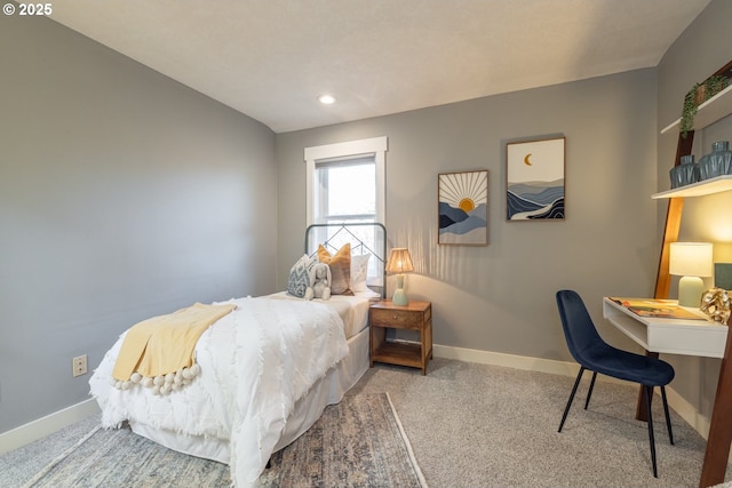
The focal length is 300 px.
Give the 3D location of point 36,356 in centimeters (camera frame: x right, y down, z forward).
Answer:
(-201, 68, 180)

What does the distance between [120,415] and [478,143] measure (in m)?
3.37

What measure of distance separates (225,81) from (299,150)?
1138 millimetres

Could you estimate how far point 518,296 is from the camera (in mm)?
2709

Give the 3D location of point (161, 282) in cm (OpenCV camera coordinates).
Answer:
(-170, 32, 246)

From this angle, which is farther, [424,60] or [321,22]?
[424,60]

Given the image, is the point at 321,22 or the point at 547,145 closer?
the point at 321,22

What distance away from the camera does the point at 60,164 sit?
74.7 inches

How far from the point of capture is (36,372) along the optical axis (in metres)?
1.80

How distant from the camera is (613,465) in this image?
154 centimetres

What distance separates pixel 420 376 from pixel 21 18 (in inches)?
142

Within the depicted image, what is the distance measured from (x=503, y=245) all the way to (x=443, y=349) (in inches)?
46.6

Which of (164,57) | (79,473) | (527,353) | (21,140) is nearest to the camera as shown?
(79,473)

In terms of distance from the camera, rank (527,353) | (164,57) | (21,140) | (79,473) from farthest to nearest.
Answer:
(527,353)
(164,57)
(21,140)
(79,473)

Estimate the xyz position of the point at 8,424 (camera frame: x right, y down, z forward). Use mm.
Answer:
(-2042, 1032, 1688)

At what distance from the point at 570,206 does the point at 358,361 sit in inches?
88.9

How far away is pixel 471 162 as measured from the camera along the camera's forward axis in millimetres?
2863

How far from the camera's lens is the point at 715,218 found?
171 cm

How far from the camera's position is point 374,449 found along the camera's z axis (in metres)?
1.65

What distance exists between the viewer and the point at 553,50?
2146mm

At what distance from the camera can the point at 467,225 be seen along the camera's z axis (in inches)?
113

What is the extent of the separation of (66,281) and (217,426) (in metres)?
1.46

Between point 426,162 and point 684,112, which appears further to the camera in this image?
point 426,162
